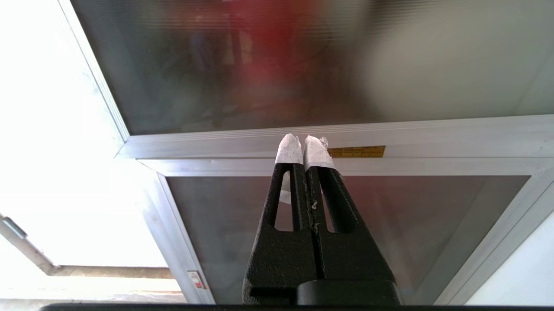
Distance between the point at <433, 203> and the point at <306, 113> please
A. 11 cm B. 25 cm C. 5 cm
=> B
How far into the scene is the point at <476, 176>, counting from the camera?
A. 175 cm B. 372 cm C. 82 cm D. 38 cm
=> D
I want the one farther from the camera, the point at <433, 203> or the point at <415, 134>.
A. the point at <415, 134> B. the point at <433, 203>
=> B
